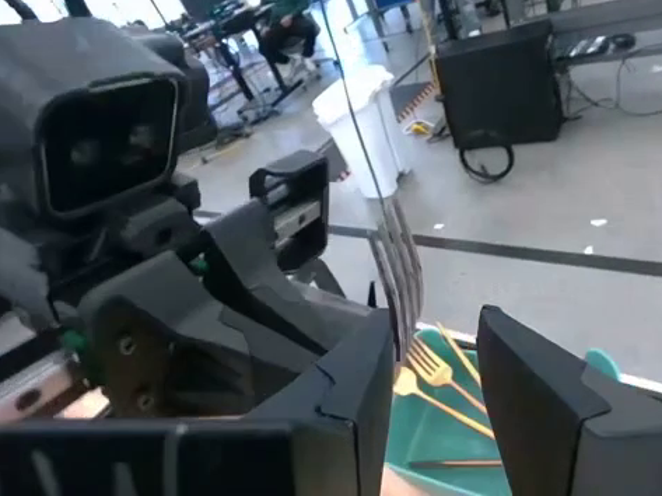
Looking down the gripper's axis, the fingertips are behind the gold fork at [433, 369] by 0.281 m.
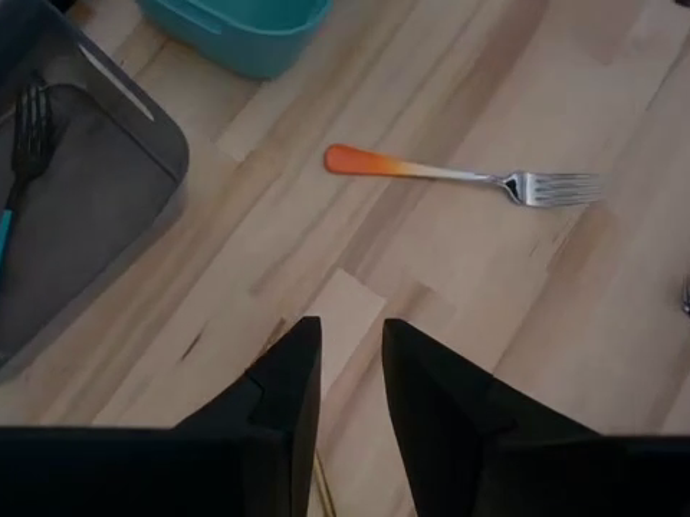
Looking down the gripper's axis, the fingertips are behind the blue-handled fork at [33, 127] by 0.211 m.
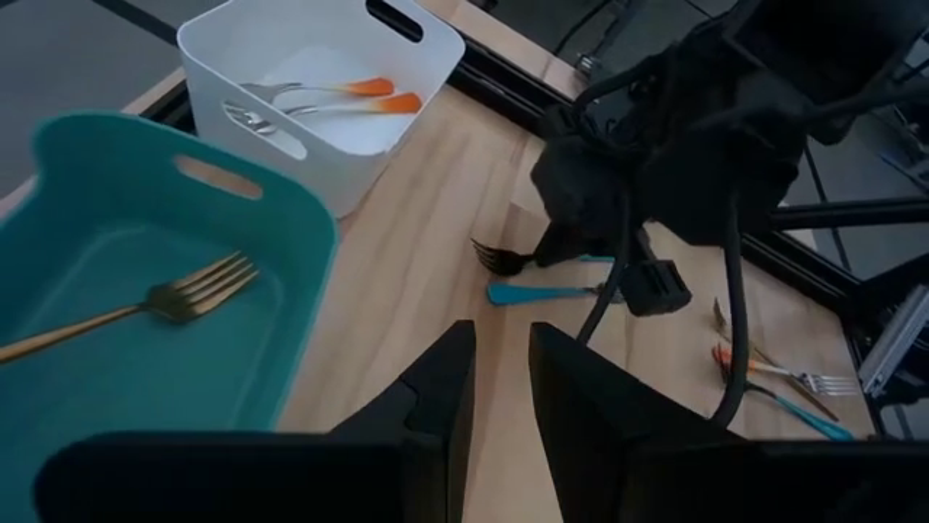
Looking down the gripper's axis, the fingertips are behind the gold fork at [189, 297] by 0.150 m.
